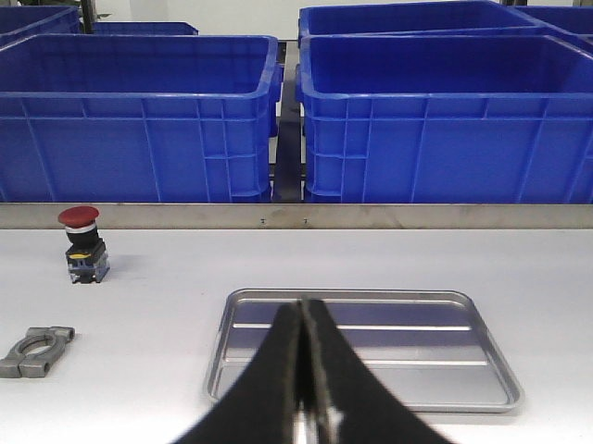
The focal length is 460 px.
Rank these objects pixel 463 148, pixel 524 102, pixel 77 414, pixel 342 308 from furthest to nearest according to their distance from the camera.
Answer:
pixel 463 148, pixel 524 102, pixel 342 308, pixel 77 414

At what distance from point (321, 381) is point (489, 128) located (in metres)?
0.535

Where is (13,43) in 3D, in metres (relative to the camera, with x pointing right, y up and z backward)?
(-0.452, 0.272, -0.741)

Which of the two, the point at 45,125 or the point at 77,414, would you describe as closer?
the point at 77,414

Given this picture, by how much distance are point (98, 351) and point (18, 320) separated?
0.100 meters

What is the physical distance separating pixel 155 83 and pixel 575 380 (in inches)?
29.80

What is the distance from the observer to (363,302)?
0.454m

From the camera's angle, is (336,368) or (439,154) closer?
(336,368)

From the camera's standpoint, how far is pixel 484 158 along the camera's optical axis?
22.39 inches

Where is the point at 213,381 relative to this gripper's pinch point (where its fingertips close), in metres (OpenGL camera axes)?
(-0.066, -0.101, -0.242)

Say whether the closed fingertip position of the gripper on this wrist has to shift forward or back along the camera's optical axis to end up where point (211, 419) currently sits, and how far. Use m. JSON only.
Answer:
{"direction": "back", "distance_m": 0.049}

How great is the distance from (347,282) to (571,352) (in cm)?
20.8

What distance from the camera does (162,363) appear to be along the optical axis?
0.381 metres

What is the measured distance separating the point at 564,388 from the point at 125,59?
0.790 meters

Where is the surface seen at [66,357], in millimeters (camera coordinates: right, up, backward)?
(-191, -123, -387)

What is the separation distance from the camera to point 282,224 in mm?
610

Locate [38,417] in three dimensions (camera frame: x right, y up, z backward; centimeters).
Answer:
(-18.3, -14.8, -33.0)

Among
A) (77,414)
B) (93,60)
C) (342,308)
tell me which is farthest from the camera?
(93,60)

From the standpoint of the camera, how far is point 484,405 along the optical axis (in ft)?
1.089

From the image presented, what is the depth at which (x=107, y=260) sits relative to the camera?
1.677 ft

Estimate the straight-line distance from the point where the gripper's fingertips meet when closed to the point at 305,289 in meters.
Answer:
0.350

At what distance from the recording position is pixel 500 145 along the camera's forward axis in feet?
1.831

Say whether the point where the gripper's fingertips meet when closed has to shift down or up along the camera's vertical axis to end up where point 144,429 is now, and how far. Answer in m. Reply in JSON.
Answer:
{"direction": "down", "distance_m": 0.120}

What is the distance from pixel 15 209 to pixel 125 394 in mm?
374

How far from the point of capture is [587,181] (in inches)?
22.97

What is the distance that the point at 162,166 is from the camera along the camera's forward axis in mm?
581

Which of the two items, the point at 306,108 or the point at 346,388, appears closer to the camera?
the point at 346,388
